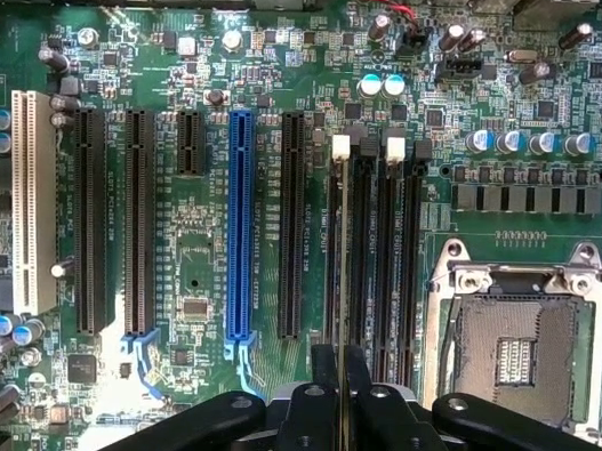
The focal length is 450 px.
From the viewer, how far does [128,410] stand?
19.1 centimetres

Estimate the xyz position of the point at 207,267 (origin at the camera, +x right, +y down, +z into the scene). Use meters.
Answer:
(-0.039, 0.018, 0.187)

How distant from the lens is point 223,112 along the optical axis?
0.18 metres

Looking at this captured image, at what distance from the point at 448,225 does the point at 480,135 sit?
3.8cm

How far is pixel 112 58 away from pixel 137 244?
76 millimetres

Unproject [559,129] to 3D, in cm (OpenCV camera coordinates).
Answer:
(10.7, -4.0, 18.3)

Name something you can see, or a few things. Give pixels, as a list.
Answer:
- ram [340,380]

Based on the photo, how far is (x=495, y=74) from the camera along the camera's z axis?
182 millimetres

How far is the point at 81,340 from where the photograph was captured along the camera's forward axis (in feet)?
0.62

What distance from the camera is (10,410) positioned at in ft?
0.61

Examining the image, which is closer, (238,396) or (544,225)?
(238,396)

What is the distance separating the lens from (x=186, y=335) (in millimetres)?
189

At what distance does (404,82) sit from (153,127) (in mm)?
103

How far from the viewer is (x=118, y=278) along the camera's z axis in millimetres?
187

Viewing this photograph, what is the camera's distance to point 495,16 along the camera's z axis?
0.18 meters

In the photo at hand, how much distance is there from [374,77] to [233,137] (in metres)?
0.06

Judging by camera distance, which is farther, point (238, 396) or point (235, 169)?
point (235, 169)
